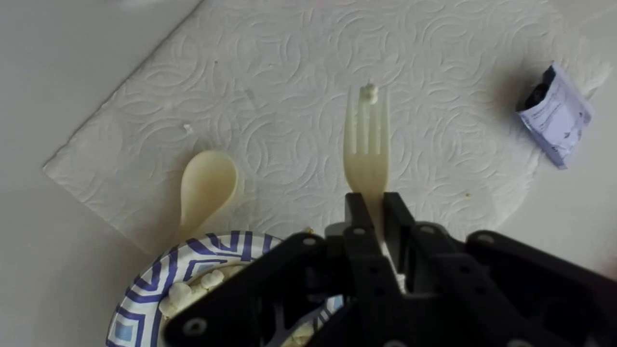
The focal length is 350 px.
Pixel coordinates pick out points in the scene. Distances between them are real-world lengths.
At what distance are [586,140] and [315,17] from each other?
24.7 centimetres

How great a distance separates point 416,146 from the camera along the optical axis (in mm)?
275

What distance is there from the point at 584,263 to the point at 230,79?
322 millimetres

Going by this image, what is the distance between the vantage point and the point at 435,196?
0.908ft

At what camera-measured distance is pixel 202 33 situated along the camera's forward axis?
25.2cm

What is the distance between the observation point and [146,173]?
245 mm

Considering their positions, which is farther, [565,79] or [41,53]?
[565,79]

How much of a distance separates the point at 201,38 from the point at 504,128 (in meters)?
0.244

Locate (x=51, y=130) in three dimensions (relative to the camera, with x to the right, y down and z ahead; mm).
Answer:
(-173, -30, 237)

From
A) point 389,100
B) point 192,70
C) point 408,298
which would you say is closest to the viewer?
point 408,298

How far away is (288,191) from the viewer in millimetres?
259

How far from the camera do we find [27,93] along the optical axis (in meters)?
0.235

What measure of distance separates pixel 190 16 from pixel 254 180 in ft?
0.411

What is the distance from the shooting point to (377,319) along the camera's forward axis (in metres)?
0.078

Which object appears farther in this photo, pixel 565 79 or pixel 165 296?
pixel 565 79

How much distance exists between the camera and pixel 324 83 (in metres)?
0.265

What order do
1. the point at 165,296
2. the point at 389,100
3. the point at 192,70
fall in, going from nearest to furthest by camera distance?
the point at 165,296 < the point at 192,70 < the point at 389,100

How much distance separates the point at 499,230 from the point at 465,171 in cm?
5.5

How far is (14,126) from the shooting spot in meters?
0.233

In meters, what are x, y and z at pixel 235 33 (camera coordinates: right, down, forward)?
(-0.054, -0.103, 0.256)

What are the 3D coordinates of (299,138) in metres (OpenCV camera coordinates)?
(-0.008, -0.028, 0.261)

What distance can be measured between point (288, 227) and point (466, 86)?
0.179 metres

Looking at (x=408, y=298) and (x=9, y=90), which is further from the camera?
(x=9, y=90)
